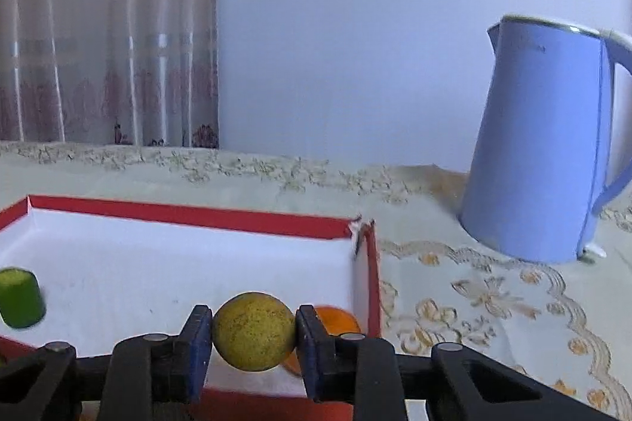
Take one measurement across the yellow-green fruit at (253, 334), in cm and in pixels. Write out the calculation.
Physical span ≈ 2.5 cm
Edge pixels: (253, 292), (253, 371)
Span in the image = 371 - 292 = 79 px
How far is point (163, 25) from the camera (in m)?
1.213
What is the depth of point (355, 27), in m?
1.039
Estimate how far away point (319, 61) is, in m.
1.131
